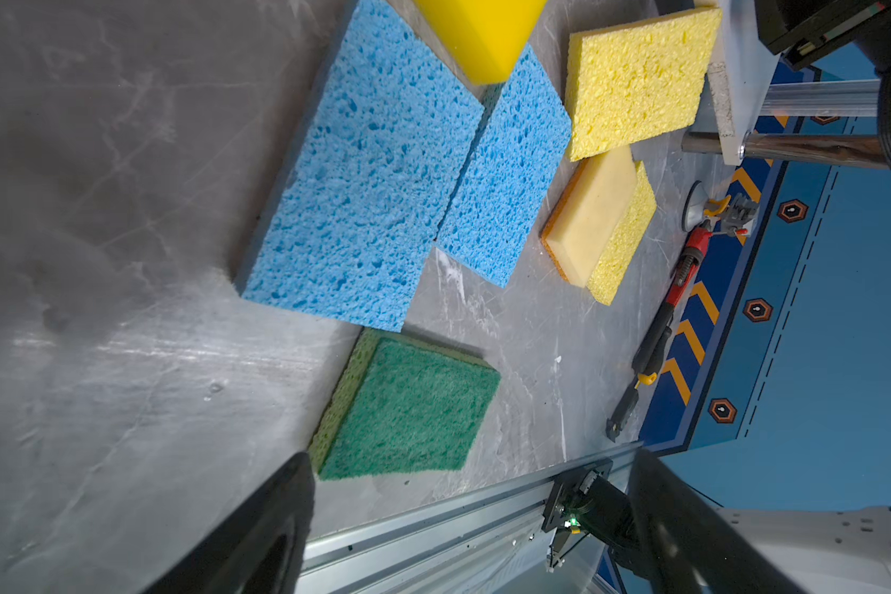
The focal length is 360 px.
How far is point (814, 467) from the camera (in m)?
0.61
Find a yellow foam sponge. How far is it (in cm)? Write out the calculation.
Position in the image: (637, 67)
Edges: (633, 24), (655, 135)
Span in the image = √((655 − 633)² + (135 − 24)²) = 113 px
True span ≈ 8.2 cm
Distance from the camera = focal length × true span / span in the image = 360 × 8.2 / 113 = 26.1 cm
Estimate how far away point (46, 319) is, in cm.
11.0
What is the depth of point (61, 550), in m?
0.13
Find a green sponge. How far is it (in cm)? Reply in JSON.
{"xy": [402, 419], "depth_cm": 20.0}
